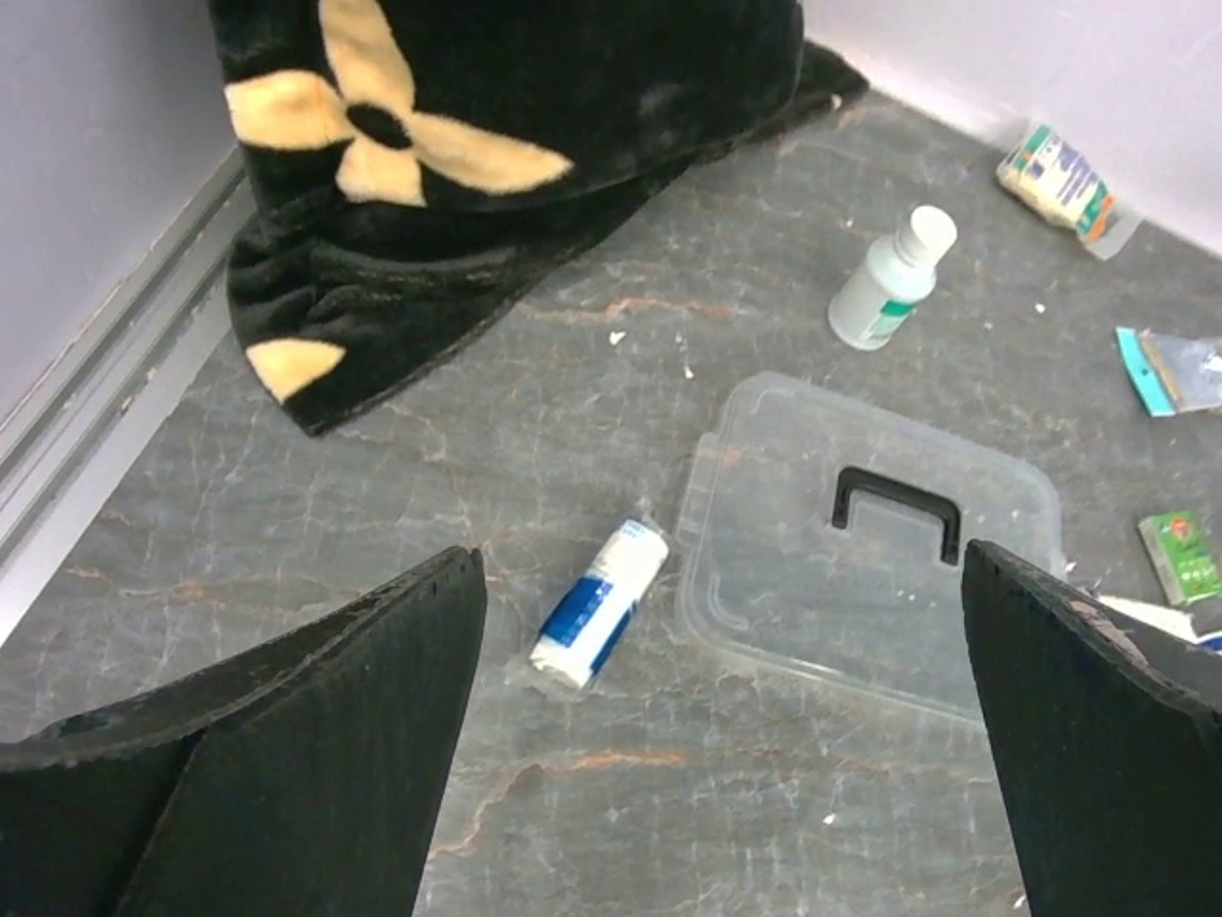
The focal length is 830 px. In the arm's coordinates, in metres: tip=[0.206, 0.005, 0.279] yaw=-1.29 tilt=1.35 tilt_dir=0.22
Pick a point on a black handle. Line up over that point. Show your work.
Black handle: pixel (856, 478)
Spot straight below the gripper: (550, 752)
Gap right in the picture: about 0.155 m
Gap up in the picture: about 0.151 m
Picture right, in the arm's axes = (cos(yaw), sin(yaw)) = (cos(-1.29), sin(-1.29)) = (0.277, -0.961)
Picture up, in the arm's axes = (-sin(yaw), cos(yaw)) = (0.961, 0.277)
Move = gap right * picture right + gap up * picture up = 0.155 * (0.277, -0.961) + 0.151 * (0.961, 0.277) = (0.188, -0.107) m
Goal = tip + move = (0.206, 0.005) + (0.188, -0.107) = (0.394, -0.102) m
Distance to move = sqrt(0.188^2 + (-0.107)^2) = 0.216 m
Already lined up (within 0.02 m)? 0.216 >= 0.02, so no
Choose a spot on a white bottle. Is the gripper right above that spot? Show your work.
White bottle: pixel (894, 277)
Spot straight below the gripper: (550, 752)
Gap right in the picture: about 0.167 m
Gap up in the picture: about 0.263 m
Picture right, in the arm's axes = (cos(yaw), sin(yaw)) = (cos(-1.29), sin(-1.29)) = (0.277, -0.961)
Picture up, in the arm's axes = (-sin(yaw), cos(yaw)) = (0.961, 0.277)
Move = gap right * picture right + gap up * picture up = 0.167 * (0.277, -0.961) + 0.263 * (0.961, 0.277) = (0.299, -0.088) m
Goal = tip + move = (0.206, 0.005) + (0.299, -0.088) = (0.505, -0.083) m
Distance to move = sqrt(0.299^2 + (-0.088)^2) = 0.312 m
Lined up (within 0.02 m)? 0.312 >= 0.02, so no
